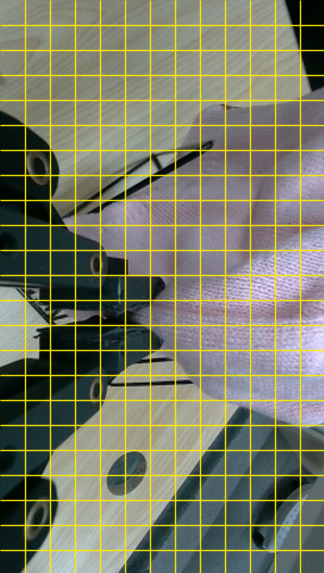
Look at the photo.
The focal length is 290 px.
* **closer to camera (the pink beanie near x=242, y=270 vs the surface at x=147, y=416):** the pink beanie near x=242, y=270
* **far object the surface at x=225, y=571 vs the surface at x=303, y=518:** the surface at x=225, y=571
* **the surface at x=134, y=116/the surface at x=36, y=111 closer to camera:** the surface at x=36, y=111
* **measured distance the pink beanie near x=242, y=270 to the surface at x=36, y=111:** 255 millimetres
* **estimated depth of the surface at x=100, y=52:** 274 millimetres
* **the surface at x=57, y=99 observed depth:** 258 millimetres
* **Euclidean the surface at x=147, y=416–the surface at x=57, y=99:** 335 millimetres
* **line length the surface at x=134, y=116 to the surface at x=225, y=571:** 1834 millimetres
